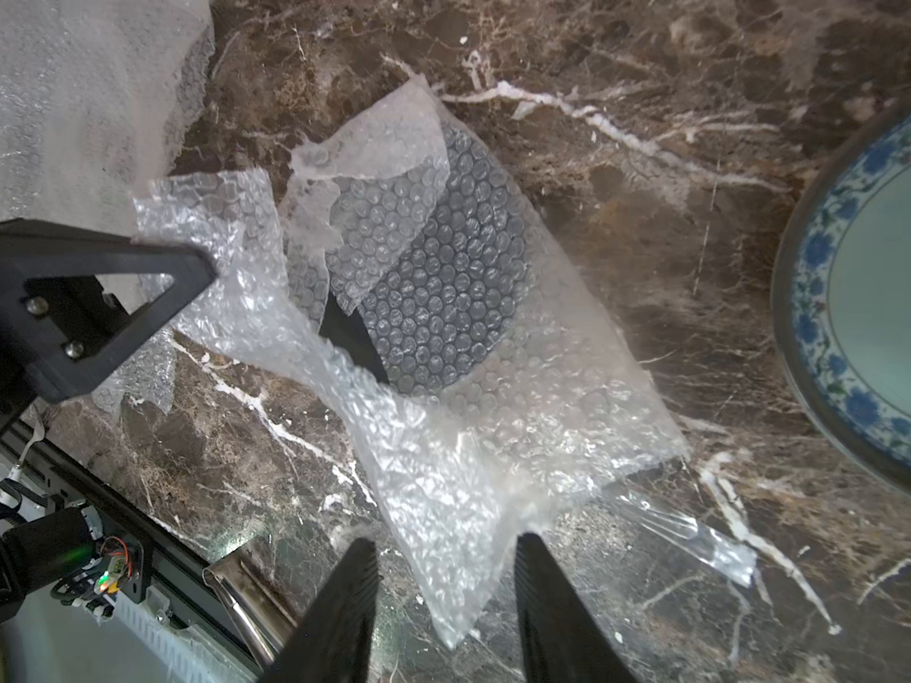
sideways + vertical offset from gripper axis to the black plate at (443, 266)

2 millimetres to the left; 32 millimetres up.

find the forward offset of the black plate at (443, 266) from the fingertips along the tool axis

126 millimetres.

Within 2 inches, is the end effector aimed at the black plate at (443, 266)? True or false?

True.

